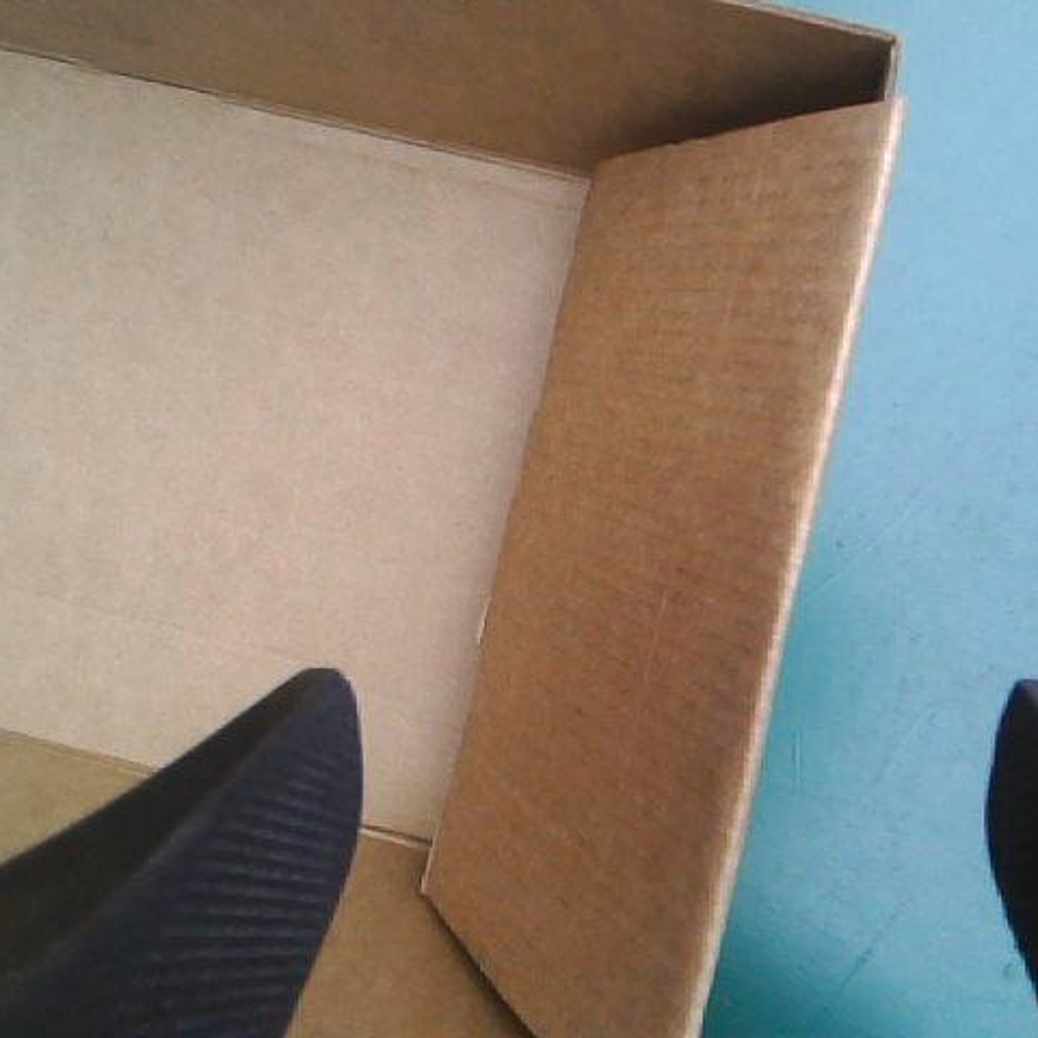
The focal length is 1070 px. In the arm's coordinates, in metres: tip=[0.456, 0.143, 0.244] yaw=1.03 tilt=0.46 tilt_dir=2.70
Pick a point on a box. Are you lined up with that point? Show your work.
Box: at (416, 334)
Spot straight below the gripper: (694, 650)
Offset right in the image ≈ -0.076 m
Offset up in the image ≈ 0.082 m
Image right, in the arm's axes = (cos(yaw), sin(yaw)) = (cos(1.03), sin(1.03)) = (0.515, 0.857)
Image up, in the arm's axes = (-sin(yaw), cos(yaw)) = (-0.857, 0.515)
Move = offset right × image right + offset up × image up = -0.076 × (0.515, 0.857) + 0.082 × (-0.857, 0.515) = (-0.109, -0.023) m
Goal = tip + move = (0.456, 0.143) + (-0.109, -0.023) = (0.347, 0.120) m
Length of the move = √((-0.109)² + (-0.023)²) = 0.111 m
Lined up (within 0.02 m)? 0.111 ≥ 0.02, so no
